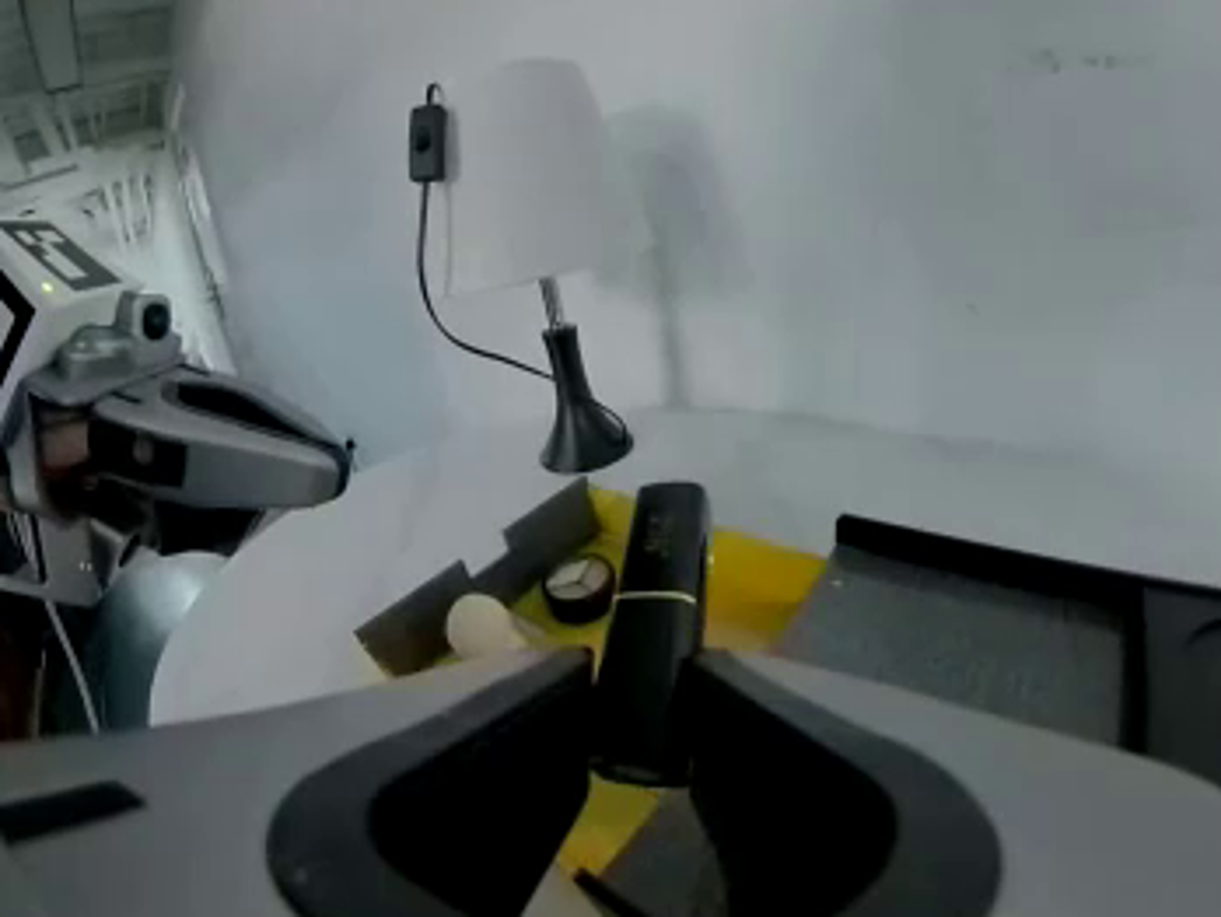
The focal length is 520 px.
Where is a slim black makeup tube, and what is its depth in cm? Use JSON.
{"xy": [659, 554], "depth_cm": 13.0}
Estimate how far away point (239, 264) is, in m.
2.054
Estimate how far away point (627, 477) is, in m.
0.493
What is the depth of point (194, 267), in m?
2.887
